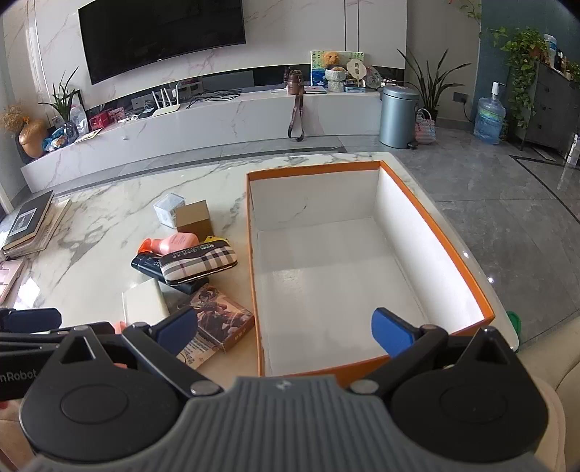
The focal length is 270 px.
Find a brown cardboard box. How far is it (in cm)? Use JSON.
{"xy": [192, 218], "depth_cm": 43.2}
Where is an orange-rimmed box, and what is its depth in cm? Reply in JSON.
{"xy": [343, 241], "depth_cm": 43.2}
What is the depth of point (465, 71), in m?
1.596
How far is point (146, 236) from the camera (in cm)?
47.7
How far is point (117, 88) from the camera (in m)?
1.541
